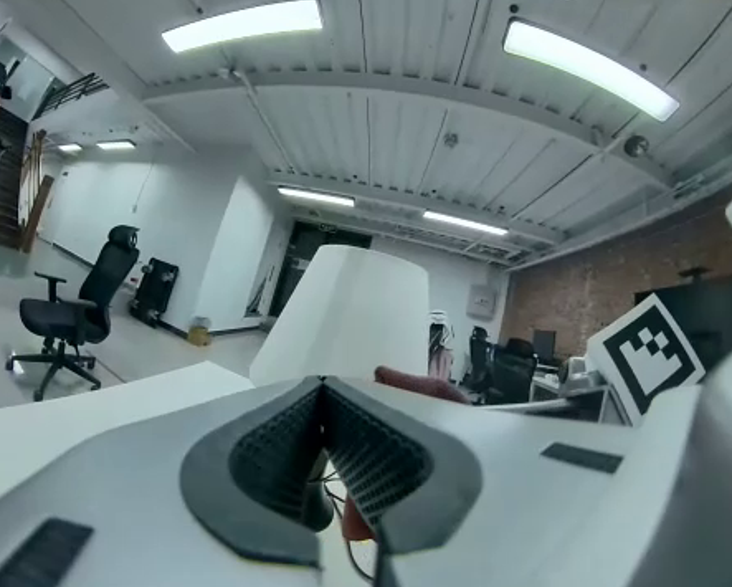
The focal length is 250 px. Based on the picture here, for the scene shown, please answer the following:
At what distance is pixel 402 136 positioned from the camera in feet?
7.788

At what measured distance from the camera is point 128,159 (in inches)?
108.83

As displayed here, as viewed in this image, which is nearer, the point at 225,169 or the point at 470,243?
the point at 225,169

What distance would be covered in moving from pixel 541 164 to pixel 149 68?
4.385 meters

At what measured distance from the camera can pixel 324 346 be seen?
22.4cm

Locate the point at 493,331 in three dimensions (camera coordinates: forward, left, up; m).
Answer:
(4.938, -2.552, -0.791)

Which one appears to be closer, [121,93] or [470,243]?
[121,93]

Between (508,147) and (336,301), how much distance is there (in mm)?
2845

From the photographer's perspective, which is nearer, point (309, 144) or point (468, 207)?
point (309, 144)

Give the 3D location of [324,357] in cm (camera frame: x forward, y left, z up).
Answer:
(22.1, 3.6, -5.9)

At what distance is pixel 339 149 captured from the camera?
9.166 ft

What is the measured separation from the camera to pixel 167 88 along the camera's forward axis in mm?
1613

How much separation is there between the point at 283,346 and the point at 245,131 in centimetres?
345.0

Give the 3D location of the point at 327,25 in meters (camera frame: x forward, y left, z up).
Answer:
(1.163, 0.172, 1.884)

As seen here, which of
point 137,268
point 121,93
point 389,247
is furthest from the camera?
point 389,247

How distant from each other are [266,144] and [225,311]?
2.592m

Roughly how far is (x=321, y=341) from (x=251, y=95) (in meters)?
2.511

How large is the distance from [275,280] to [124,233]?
140.55 inches

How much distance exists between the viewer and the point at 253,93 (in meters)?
1.647

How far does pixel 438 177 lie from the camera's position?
302.2cm

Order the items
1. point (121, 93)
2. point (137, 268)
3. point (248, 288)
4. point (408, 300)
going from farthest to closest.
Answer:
point (248, 288) > point (137, 268) > point (121, 93) > point (408, 300)

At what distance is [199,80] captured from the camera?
5.274ft

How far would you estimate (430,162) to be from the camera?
107.87 inches
